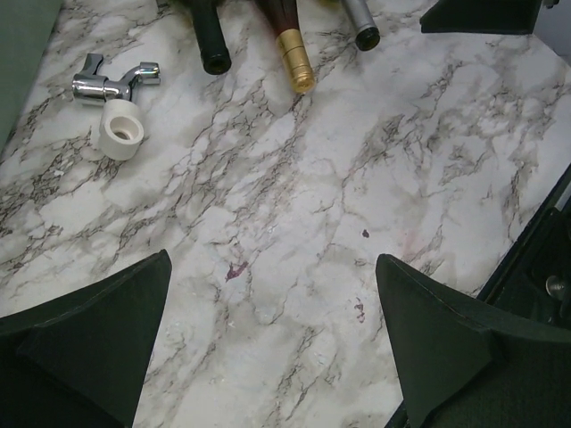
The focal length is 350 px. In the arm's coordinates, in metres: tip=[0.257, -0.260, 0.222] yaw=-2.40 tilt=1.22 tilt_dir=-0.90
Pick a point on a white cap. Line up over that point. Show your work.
White cap: pixel (121, 131)
Going straight down, the gripper lands at: (242, 307)
Offset right in the picture ~ -0.121 m
Offset up in the picture ~ 0.153 m
Picture right, in the arm's axes = (cos(yaw), sin(yaw)) = (cos(-2.40), sin(-2.40)) = (-0.737, -0.675)
Picture up, in the arm's axes = (-sin(yaw), cos(yaw)) = (0.675, -0.737)
Move = offset right * picture right + offset up * picture up = -0.121 * (-0.737, -0.675) + 0.153 * (0.675, -0.737) = (0.192, -0.031) m
Target = tip + move = (0.257, -0.260) + (0.192, -0.031) = (0.449, -0.291) m
Distance to move = sqrt(0.192**2 + (-0.031)**2) = 0.194 m
Already lined up (within 0.02 m)? 0.194 >= 0.02, so no
